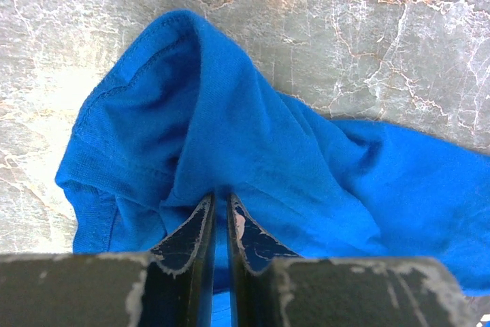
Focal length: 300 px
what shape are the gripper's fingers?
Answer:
narrow and tapering towards the tips
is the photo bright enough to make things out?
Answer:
yes, it's well lit
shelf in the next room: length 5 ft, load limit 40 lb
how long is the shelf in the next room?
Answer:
5 ft
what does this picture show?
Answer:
a crumpled piece of blue fabric lies on a worn, cracked grey surface, with a dark gripper reaching in from the bottom edge.
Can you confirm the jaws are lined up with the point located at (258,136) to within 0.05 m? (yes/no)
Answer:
Yes.
